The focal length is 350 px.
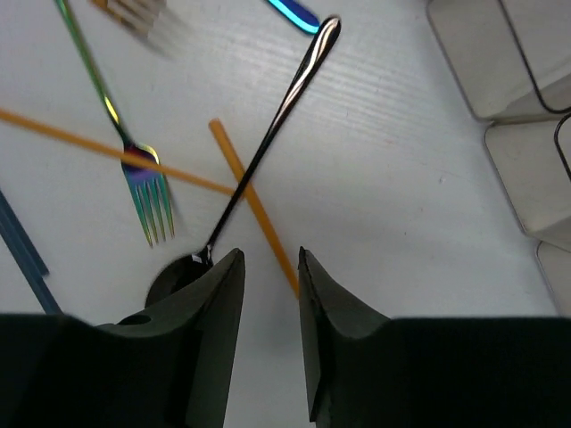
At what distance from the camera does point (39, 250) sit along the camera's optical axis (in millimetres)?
225

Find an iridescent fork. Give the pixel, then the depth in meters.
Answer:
(134, 169), 0.212 meters

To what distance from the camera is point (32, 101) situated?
0.674ft

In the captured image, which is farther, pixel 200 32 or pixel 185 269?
pixel 185 269

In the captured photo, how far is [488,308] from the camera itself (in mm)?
225

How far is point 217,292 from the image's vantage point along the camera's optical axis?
9.6 centimetres

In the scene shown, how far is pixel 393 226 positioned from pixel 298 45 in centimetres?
11.9

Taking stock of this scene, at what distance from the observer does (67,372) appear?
36mm

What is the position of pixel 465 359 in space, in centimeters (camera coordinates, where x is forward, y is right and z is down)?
(3.2, 1.6, 1.3)

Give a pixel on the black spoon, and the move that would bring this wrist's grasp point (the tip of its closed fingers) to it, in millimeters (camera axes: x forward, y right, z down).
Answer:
(268,143), offset (56, -4, -61)

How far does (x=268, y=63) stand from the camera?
19.7 cm

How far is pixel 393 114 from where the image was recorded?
0.661 ft

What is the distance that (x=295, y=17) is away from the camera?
19.1 centimetres

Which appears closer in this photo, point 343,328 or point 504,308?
point 343,328

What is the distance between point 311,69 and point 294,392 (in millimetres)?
211

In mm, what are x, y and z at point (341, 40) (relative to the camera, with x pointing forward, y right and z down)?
(194, 31, -100)

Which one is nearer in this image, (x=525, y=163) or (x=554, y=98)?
(x=525, y=163)

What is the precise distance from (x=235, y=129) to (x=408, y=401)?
191mm

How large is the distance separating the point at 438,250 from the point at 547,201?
2.46 inches
